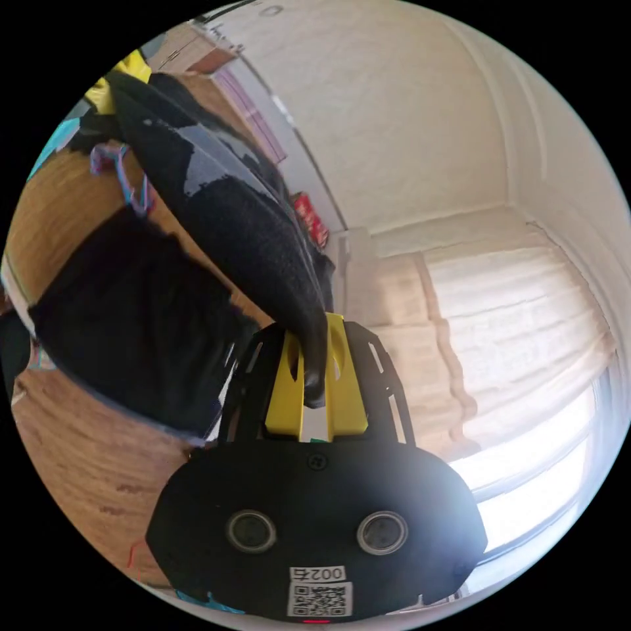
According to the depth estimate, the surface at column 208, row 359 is 11.2 inches from the camera.
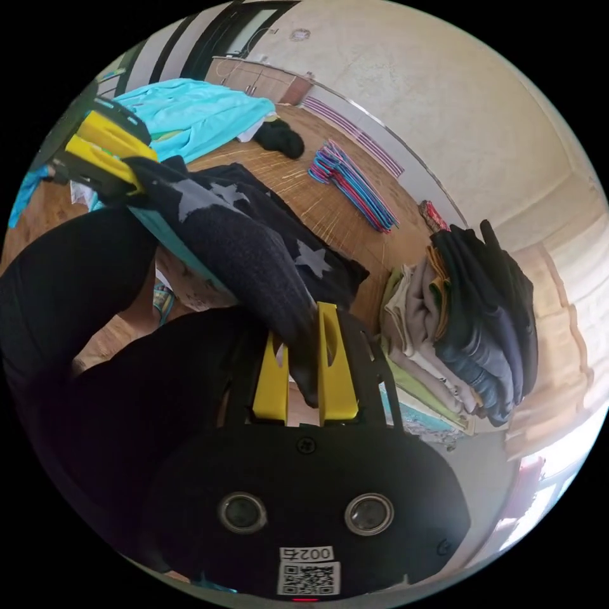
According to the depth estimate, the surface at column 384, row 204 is 20.1 inches from the camera.
